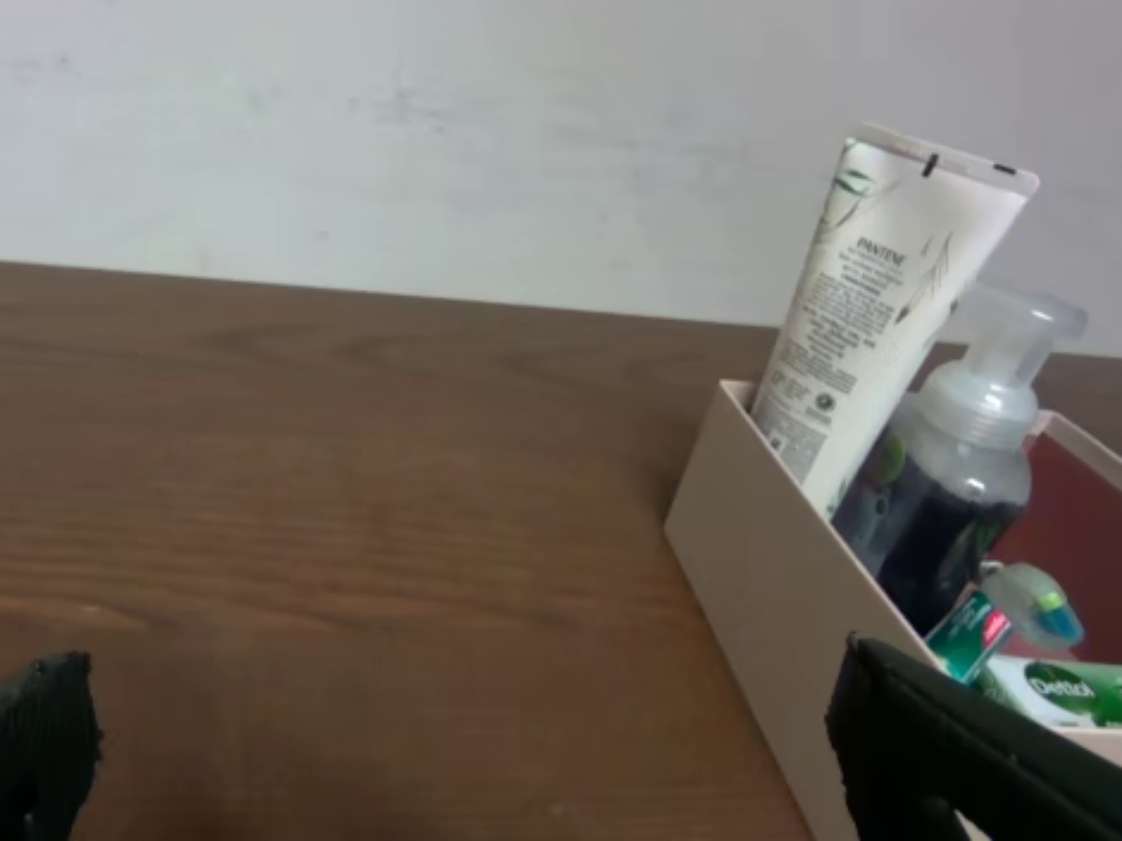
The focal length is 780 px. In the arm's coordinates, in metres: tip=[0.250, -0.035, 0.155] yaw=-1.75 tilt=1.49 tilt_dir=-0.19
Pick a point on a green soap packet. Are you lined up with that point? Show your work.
Green soap packet: pixel (1066, 694)
Where the gripper would land if lowered vertically: below the picture
Error right in the picture ≈ 0.275 m
Error up in the picture ≈ 0.144 m
Picture right, in the arm's axes = (cos(yaw), sin(yaw)) = (cos(-1.75), sin(-1.75)) = (-0.178, -0.984)
Picture up, in the arm's axes = (-sin(yaw), cos(yaw)) = (0.984, -0.178)
Move = error right * picture right + error up * picture up = 0.275 * (-0.178, -0.984) + 0.144 * (0.984, -0.178) = (0.093, -0.296) m
New position = tip + move = (0.250, -0.035) + (0.093, -0.296) = (0.343, -0.331) m
Length of the move = sqrt(0.093^2 + (-0.296)^2) = 0.310 m
Lined up (within 0.02 m)? 0.310 >= 0.02, so no
